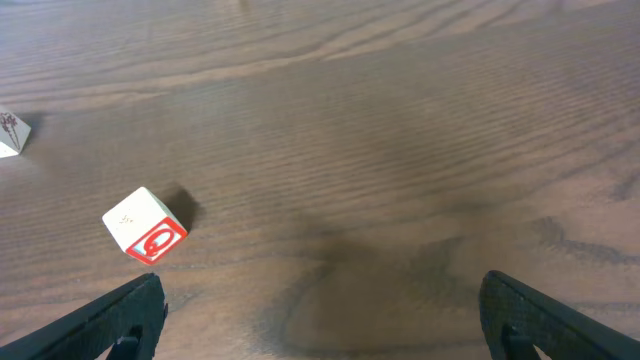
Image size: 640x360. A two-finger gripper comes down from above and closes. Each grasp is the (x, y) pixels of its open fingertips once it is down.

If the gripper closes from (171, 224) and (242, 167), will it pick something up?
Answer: No

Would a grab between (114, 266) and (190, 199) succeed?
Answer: Yes

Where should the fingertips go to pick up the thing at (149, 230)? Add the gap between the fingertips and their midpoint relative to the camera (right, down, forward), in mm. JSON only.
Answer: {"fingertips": [[116, 259], [186, 202]], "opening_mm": 54, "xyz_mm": [-107, 33, 209]}

